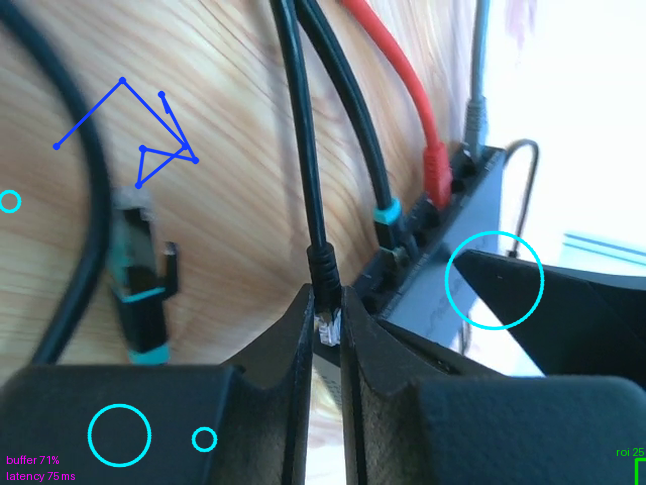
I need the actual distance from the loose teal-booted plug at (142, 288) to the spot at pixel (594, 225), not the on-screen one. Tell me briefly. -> Around 86.0cm, point to point.
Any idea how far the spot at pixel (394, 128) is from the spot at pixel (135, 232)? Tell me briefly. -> Straight line: 12.1cm.
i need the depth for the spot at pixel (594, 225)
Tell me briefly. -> Maybe 75.1cm.
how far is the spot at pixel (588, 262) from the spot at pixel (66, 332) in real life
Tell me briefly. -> Roughly 93.6cm in a straight line.
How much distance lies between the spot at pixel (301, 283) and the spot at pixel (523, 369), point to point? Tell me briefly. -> Close to 76.8cm.
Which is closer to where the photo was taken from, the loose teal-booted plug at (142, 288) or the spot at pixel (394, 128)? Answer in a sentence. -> That would be the loose teal-booted plug at (142, 288).
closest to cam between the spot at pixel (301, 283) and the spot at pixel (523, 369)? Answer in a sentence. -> The spot at pixel (301, 283) is nearer the lens.
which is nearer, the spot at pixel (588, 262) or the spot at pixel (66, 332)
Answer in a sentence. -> That would be the spot at pixel (66, 332).
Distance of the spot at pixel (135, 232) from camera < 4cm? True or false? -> False.
